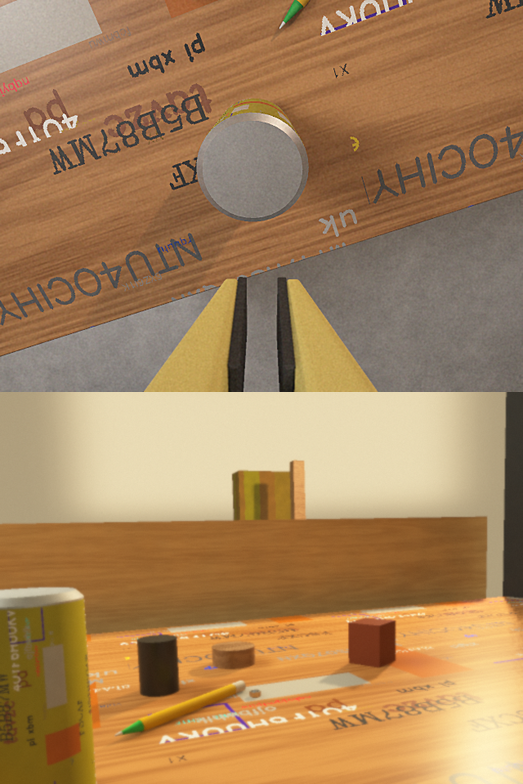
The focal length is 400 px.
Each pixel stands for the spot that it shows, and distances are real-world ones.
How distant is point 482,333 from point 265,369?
66.8 cm

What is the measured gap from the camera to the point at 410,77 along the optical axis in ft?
1.102

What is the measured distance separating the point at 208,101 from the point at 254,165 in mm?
131

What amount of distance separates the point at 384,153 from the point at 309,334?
0.997ft

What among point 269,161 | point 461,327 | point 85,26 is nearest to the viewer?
point 269,161

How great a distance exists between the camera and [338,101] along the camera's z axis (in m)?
0.341

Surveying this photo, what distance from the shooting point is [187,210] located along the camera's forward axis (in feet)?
1.213

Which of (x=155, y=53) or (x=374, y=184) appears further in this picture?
(x=374, y=184)

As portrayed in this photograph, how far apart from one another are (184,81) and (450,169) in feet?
0.802

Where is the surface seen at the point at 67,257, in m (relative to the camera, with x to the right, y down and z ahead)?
(-0.183, 0.058, 0.383)

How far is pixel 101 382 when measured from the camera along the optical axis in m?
1.268

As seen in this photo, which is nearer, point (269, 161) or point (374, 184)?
point (269, 161)

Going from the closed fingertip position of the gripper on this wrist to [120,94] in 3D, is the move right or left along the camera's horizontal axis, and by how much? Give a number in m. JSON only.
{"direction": "left", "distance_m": 0.118}

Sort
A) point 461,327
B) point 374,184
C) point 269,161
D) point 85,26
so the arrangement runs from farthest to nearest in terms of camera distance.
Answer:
point 461,327
point 374,184
point 85,26
point 269,161

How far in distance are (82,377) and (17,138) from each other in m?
1.157

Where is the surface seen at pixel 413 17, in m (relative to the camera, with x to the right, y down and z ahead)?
(0.122, -0.142, 0.322)

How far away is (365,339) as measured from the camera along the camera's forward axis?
48.34 inches

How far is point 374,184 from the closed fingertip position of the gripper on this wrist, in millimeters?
284

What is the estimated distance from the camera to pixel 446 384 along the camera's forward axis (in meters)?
1.280

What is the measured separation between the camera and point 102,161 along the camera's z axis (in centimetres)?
35.5

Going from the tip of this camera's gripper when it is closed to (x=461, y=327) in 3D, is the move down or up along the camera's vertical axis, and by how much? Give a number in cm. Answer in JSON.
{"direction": "down", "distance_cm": 36.8}

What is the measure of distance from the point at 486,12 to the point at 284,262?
0.271 m

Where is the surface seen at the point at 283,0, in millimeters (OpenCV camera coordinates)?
(17, -154, 317)

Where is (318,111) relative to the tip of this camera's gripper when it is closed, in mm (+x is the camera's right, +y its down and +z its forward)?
(48, -99, 243)

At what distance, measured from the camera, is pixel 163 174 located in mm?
359

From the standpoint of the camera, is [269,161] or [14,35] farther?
[14,35]

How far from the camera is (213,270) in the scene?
0.389 m
